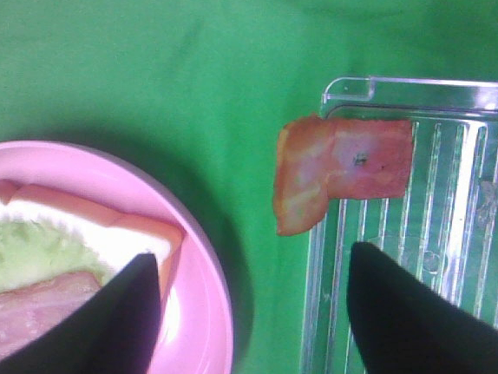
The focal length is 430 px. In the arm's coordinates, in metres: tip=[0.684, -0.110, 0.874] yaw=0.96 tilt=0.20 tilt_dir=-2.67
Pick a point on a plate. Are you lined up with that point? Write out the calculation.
Plate: pixel (192, 356)
Going straight down, the gripper lands at: (280, 160)
Gap right in the image ≈ -0.049 m
Gap up in the image ≈ -0.121 m
Image right, in the arm's axes = (cos(yaw), sin(yaw)) = (cos(0.96), sin(0.96)) = (0.574, 0.819)
Image up, in the arm's axes = (-sin(yaw), cos(yaw)) = (-0.819, 0.574)
Move = gap right * image right + gap up * image up = -0.049 * (0.574, 0.819) + (-0.121) * (-0.819, 0.574) = (0.071, -0.110) m
Goal = tip + move = (0.684, -0.110) + (0.071, -0.110) = (0.755, -0.220) m
Distance to move = sqrt(0.071^2 + (-0.110)^2) = 0.131 m
Lined up (within 0.02 m)? 0.131 >= 0.02, so no
